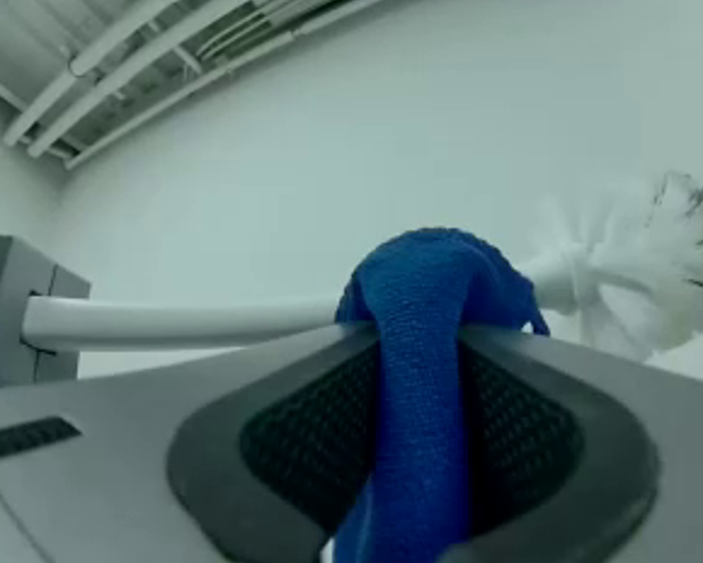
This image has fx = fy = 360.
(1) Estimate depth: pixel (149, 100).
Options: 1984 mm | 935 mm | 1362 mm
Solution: 1984 mm
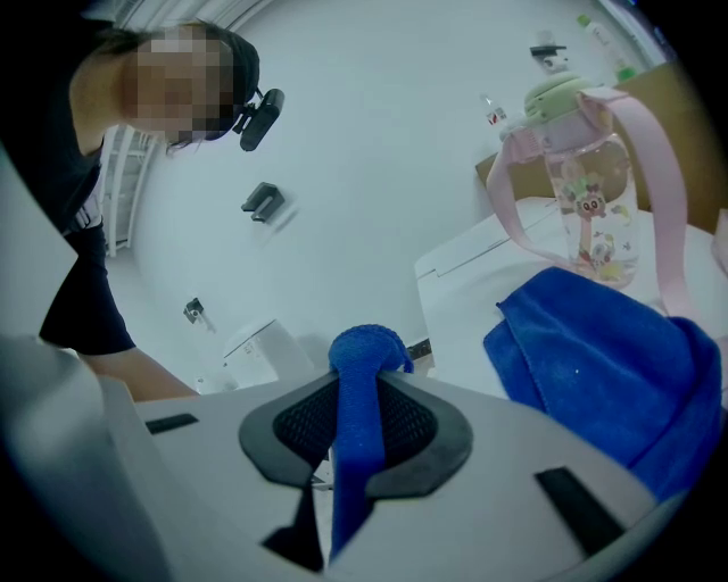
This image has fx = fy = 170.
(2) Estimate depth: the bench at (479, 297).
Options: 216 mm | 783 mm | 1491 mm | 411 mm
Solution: 216 mm
